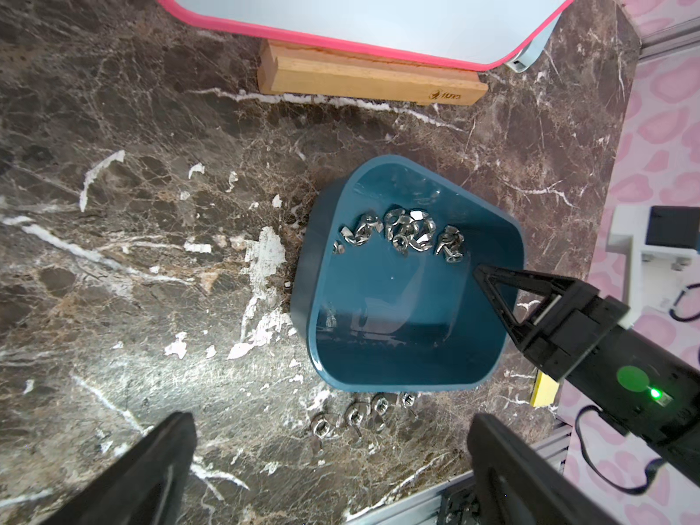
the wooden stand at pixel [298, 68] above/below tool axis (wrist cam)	up: 10.5 centimeters
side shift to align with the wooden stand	left: 1.9 centimeters
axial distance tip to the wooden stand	13.5 centimeters
